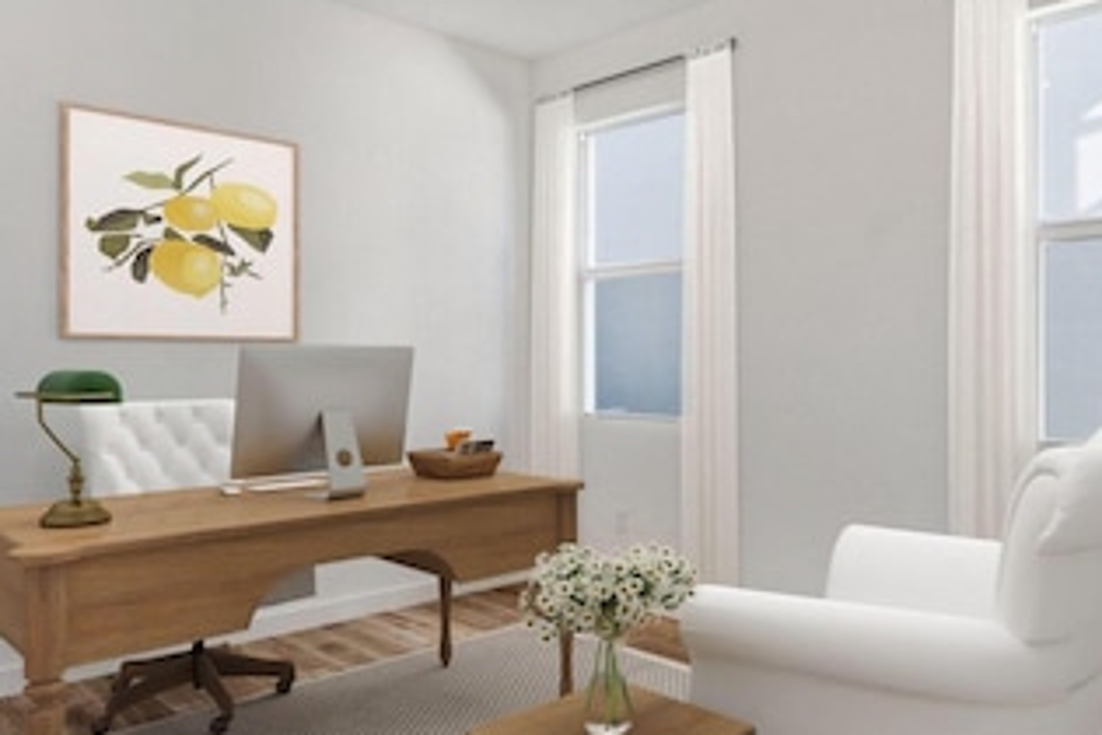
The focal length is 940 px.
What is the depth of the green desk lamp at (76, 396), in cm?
229.3
